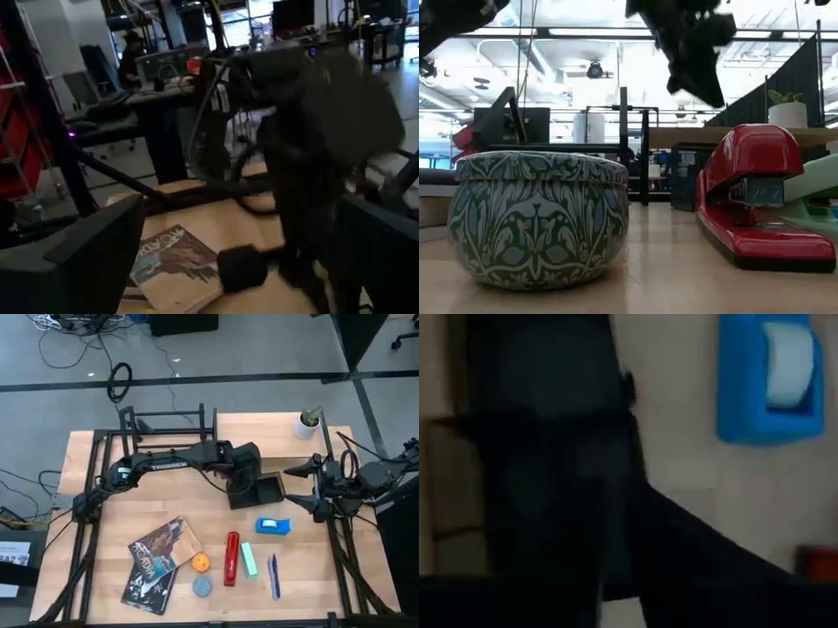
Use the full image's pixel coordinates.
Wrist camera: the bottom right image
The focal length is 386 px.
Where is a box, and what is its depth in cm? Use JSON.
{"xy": [526, 341], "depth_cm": 26.3}
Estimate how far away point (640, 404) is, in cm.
26.7
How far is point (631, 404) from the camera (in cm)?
26.2
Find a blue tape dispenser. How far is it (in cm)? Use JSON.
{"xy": [778, 341], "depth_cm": 20.6}
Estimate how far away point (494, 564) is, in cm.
23.3
